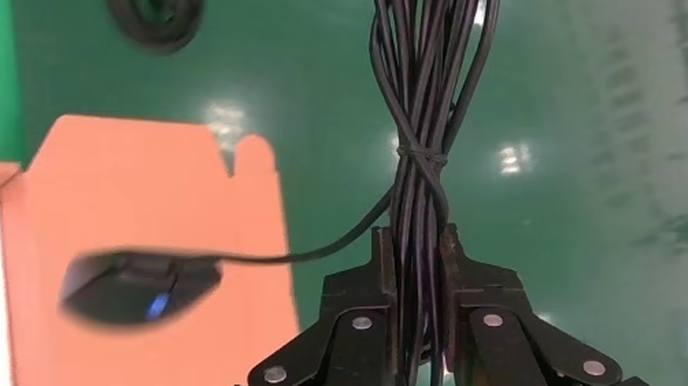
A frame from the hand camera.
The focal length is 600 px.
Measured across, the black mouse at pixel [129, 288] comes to 5.8 centimeters.
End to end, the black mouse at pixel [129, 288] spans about 12.0 centimeters.
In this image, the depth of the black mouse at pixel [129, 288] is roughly 46.7 centimeters.
